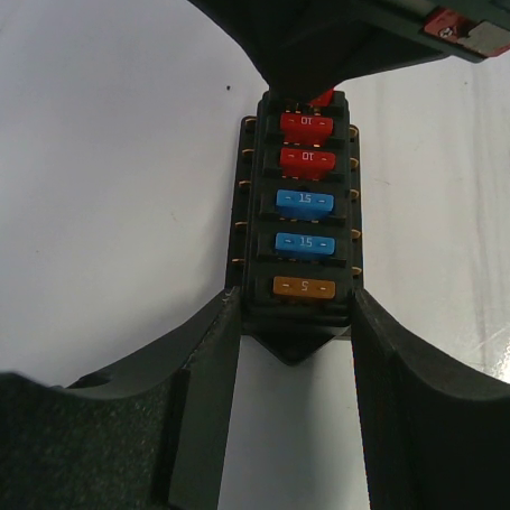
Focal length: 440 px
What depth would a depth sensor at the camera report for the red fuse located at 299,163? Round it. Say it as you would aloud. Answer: Fifteen centimetres
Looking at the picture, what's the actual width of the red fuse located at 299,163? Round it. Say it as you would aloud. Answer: One centimetre
